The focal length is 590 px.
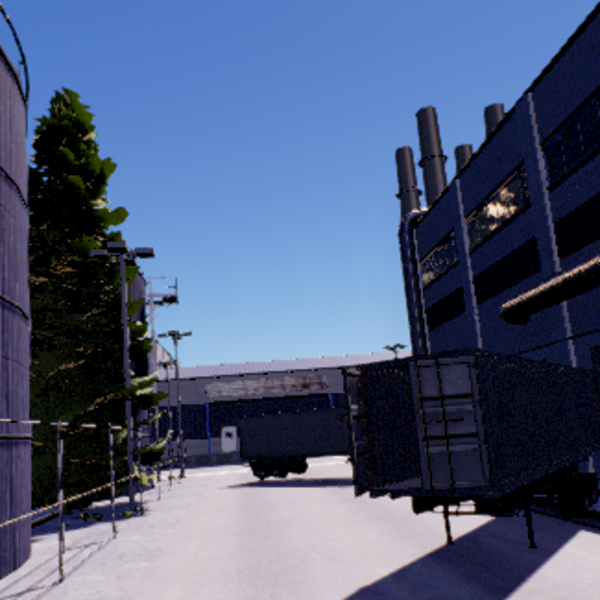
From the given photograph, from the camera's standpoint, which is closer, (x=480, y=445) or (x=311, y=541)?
(x=480, y=445)

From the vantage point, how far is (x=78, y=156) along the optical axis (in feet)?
83.5

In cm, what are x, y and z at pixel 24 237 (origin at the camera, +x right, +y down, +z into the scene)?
(-735, -161, 1549)

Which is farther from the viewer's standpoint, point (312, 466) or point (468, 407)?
point (312, 466)

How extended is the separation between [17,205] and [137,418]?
1841 cm

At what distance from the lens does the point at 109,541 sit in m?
15.5

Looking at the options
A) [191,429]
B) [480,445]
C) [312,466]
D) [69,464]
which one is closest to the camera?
[480,445]

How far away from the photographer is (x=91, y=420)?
22988 mm

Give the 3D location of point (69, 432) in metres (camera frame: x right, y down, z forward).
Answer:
(-8.11, 4.70, 20.00)

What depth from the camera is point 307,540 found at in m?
14.2

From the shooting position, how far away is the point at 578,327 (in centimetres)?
2202

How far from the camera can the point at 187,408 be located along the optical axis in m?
58.4

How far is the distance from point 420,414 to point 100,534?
1171 cm

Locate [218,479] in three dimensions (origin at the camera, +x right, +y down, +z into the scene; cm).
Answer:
(-532, 1165, 3714)

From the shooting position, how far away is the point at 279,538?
48.3ft

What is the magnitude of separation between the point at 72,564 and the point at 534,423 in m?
10.5

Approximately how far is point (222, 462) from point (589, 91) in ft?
148

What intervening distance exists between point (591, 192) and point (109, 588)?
63.2ft

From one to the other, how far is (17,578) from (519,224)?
22776 mm

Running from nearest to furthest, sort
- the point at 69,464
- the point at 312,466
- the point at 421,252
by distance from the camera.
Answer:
the point at 69,464, the point at 421,252, the point at 312,466

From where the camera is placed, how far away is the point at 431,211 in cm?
3691

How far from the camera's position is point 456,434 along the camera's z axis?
9639 millimetres
